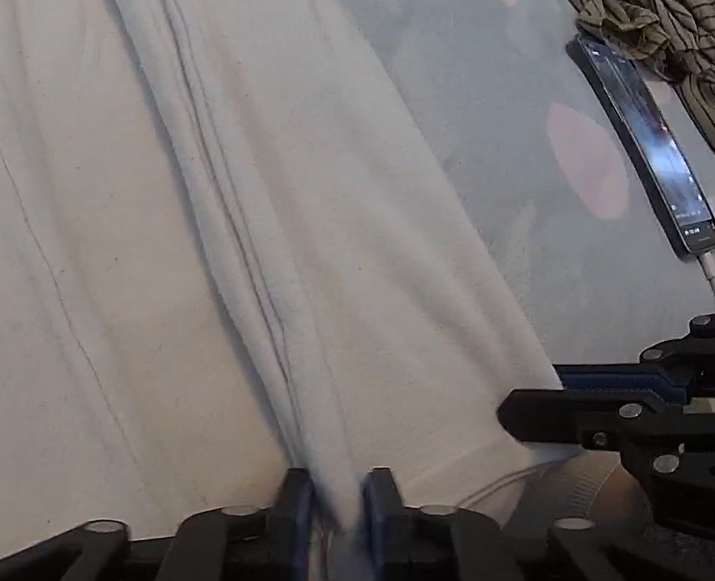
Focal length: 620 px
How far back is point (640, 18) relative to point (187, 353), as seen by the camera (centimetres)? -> Looks like 23.1 cm.
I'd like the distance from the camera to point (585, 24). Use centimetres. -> The depth is 38.4 cm.
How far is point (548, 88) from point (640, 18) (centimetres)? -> Somewhere around 14.5 cm.
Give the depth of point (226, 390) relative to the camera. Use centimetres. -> About 16.4 cm.
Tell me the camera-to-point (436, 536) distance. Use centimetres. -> About 10.3 cm.
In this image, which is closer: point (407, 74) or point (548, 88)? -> It's point (407, 74).
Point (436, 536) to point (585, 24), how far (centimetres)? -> About 39.0 cm.
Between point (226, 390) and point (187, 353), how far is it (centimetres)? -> I'd say 1.5 cm.
